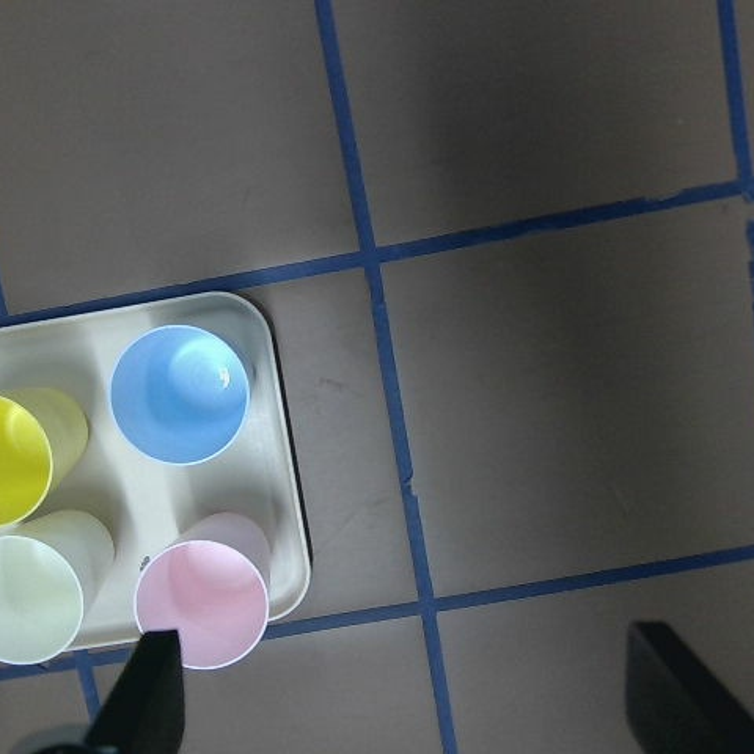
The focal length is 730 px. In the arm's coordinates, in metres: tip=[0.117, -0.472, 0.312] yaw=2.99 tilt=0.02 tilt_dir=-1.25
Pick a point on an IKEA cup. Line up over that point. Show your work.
IKEA cup: at (179, 380)
Where the gripper would land: (370, 419)
Offset right in the image ≈ -0.120 m
Offset up in the image ≈ 0.030 m
Image right, in the arm's axes = (cos(yaw), sin(yaw)) = (cos(2.99), sin(2.99)) = (-0.989, 0.151)
Image up, in the arm's axes = (-sin(yaw), cos(yaw)) = (-0.151, -0.989)
Move = offset right × image right + offset up × image up = -0.120 × (-0.989, 0.151) + 0.030 × (-0.151, -0.989) = (0.114, -0.048) m
Target = tip + move = (0.117, -0.472) + (0.114, -0.048) = (0.231, -0.520) m
Distance to move = √(0.114² + (-0.048)²) = 0.124 m
Lined up before the move (within 0.02 m)? 0.124 ≥ 0.02, so no
